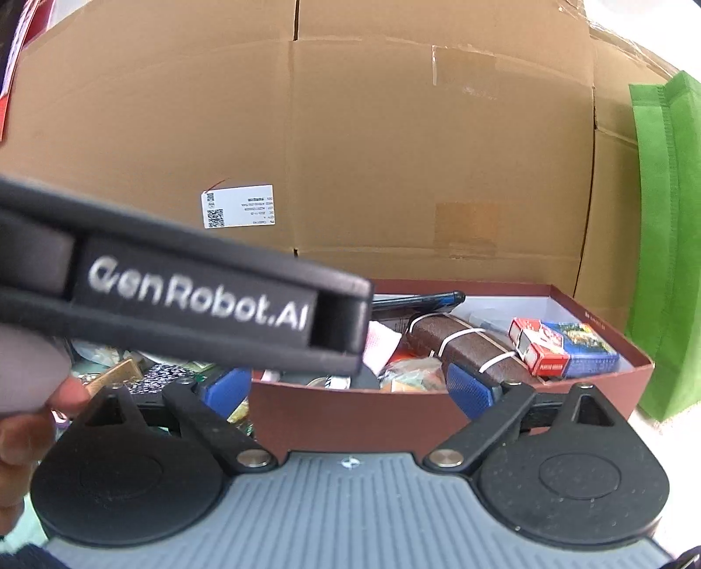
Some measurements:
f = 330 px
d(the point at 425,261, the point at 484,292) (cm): 8
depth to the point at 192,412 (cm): 7
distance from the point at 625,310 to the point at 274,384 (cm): 47
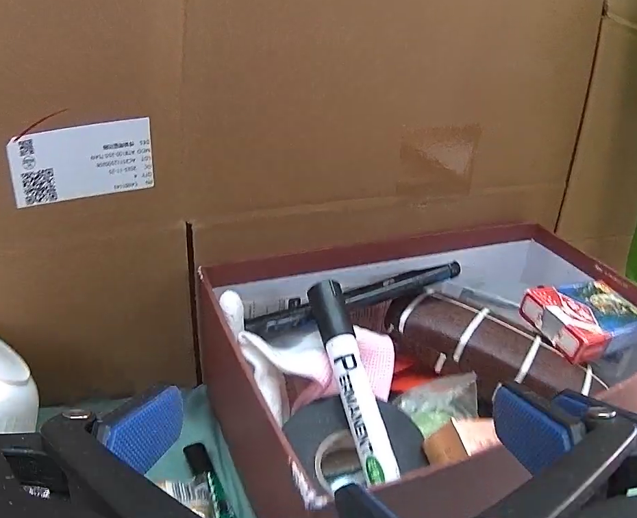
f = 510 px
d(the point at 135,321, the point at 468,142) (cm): 27
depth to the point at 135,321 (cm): 32
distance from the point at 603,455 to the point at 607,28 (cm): 43
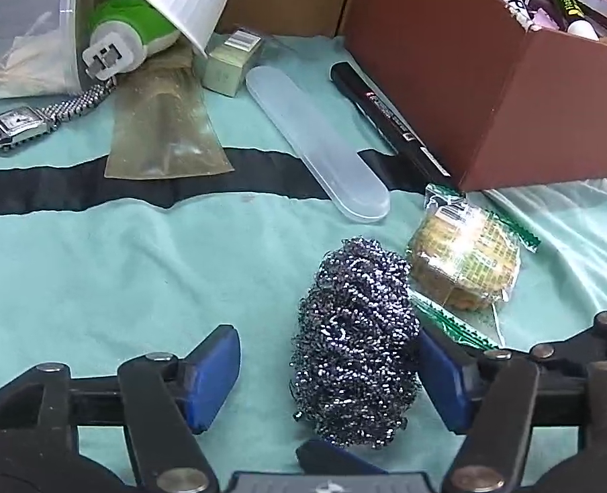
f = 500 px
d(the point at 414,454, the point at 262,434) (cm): 5
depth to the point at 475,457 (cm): 6
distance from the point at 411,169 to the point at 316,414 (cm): 18
